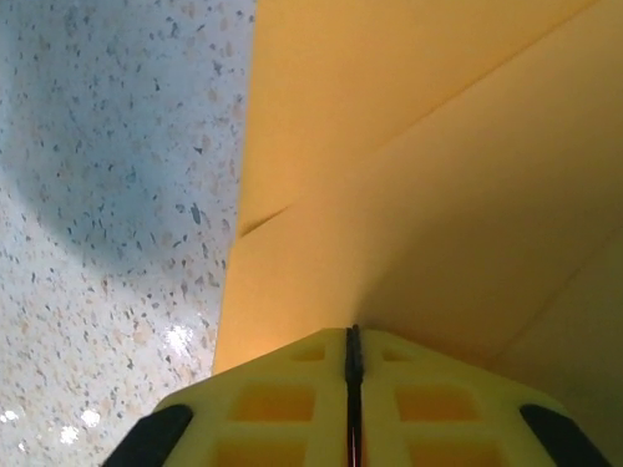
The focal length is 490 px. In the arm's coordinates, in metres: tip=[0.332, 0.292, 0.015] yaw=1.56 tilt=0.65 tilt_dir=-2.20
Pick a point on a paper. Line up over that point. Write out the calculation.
Paper: pixel (471, 212)
Spot straight below the gripper: (366, 344)
Offset right in the image ≈ 0.023 m
Offset up in the image ≈ 0.029 m
Image right, in the arm's axes = (cos(yaw), sin(yaw)) = (cos(1.56), sin(1.56)) = (0.011, 1.000)
Image up, in the arm's axes = (-sin(yaw), cos(yaw)) = (-1.000, 0.011)
Move = offset right × image right + offset up × image up = 0.023 × (0.011, 1.000) + 0.029 × (-1.000, 0.011) = (-0.029, 0.023) m
Target = tip + move = (0.332, 0.292) + (-0.029, 0.023) = (0.303, 0.315) m
Length of the move = √((-0.029)² + 0.023²) = 0.037 m
Lined up already (within 0.02 m)? 0.037 ≥ 0.02, so no
